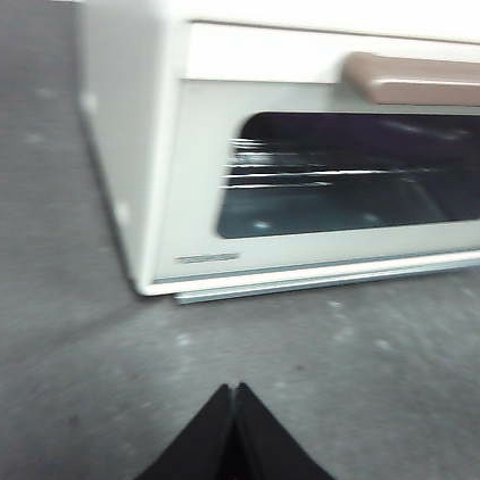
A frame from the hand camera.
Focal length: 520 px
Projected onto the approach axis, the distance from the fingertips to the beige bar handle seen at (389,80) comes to 5.1 in.
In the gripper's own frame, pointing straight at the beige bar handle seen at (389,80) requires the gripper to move up.
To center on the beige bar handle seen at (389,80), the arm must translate right.
